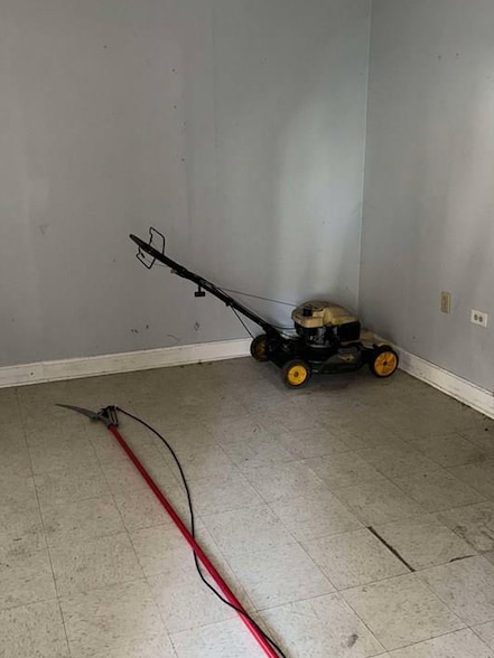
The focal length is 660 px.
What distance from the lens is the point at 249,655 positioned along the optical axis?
1.86 metres

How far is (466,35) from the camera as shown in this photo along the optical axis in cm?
331

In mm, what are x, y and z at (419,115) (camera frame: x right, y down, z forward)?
(948, -1175, 3712)

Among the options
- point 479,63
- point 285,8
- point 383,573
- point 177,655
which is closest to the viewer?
point 177,655

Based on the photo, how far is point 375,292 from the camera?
4.27 meters

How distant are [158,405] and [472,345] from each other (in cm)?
167

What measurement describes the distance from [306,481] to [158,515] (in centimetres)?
64

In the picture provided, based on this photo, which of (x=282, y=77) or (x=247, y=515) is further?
(x=282, y=77)

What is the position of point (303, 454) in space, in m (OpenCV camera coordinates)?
(0.25, 0.57, 3.01)

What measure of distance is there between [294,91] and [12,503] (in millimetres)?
2772

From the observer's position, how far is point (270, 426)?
3304mm

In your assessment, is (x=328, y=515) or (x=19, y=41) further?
(x=19, y=41)

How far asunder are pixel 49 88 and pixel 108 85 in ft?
1.02

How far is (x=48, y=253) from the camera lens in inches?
145

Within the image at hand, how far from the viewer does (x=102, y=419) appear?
3307mm

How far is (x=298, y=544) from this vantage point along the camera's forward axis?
236 cm

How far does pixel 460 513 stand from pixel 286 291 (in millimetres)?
2021

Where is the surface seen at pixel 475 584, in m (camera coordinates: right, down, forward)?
(0.73, 0.82, 2.16)

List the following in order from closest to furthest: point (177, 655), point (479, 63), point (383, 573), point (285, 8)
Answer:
point (177, 655), point (383, 573), point (479, 63), point (285, 8)

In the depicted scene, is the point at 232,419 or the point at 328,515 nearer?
the point at 328,515

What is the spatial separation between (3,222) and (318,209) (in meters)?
1.88

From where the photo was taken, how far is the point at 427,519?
252 cm

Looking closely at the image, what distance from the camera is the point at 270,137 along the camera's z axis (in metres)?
3.97
